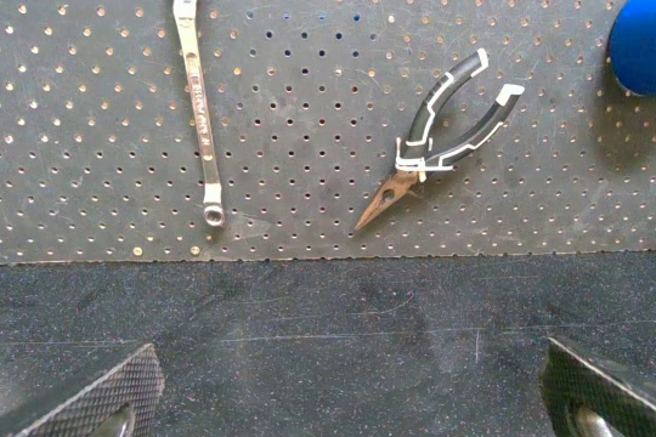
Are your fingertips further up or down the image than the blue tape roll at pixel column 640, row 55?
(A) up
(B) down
(B) down
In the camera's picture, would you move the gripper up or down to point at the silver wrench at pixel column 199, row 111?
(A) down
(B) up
(B) up
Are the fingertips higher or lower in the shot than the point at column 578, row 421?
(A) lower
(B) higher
(B) higher
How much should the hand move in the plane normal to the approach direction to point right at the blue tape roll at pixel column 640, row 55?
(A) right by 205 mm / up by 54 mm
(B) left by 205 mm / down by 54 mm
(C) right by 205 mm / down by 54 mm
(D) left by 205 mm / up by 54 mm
(A) right by 205 mm / up by 54 mm
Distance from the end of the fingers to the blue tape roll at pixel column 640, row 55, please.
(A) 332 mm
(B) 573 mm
(A) 332 mm
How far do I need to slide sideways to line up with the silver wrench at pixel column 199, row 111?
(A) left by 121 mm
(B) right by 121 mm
(A) left by 121 mm
